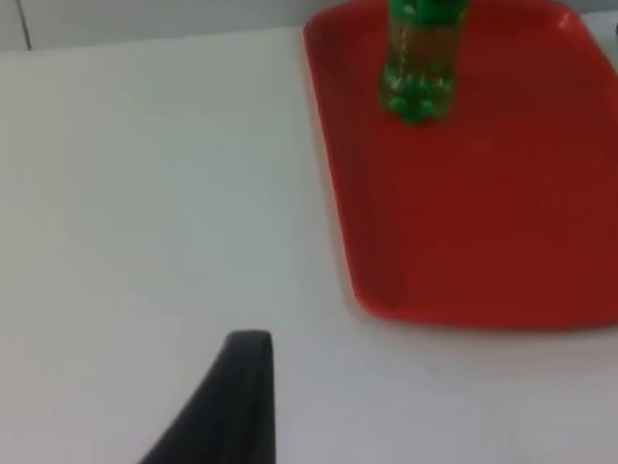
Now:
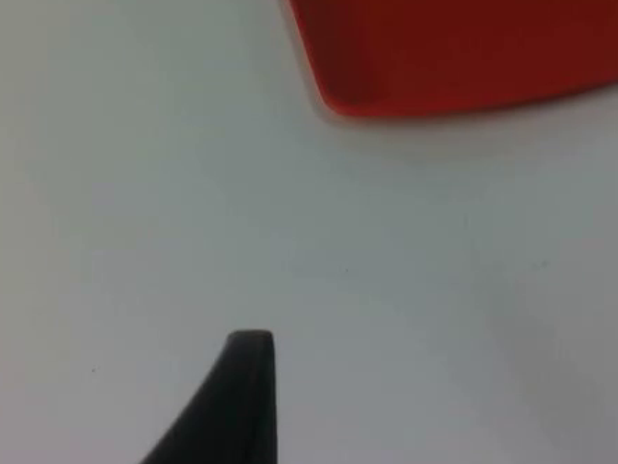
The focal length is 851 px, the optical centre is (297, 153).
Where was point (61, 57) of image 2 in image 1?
[112, 213]
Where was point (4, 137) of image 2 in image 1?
[46, 286]
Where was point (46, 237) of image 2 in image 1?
[70, 396]
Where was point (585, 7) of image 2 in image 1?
[615, 237]
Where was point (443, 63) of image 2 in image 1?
[473, 272]
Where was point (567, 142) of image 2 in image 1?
[586, 374]
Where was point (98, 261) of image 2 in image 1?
[116, 429]
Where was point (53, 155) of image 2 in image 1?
[89, 311]
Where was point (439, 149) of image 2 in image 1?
[461, 361]
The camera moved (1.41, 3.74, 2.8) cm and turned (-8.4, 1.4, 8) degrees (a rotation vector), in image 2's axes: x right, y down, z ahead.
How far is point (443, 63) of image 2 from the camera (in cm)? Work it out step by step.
Same point in image 1: (473, 272)
Lens distortion: small
Corrected for the turn = (473, 272) rotated by (8.4, -1.4, -8) degrees = (456, 123)
Parallax in y = 123 − 63 = 60 px
Pixels from centre = 123 − 153 = -30 px
Depth = (focal length × move down − pixels from centre × move ahead) / parallax = (851 × 3.74 − (-30) × 2.8) / 60 = (3182.74 − (-84)) / 60 = 3266.74 / 60 = 54.4 cm
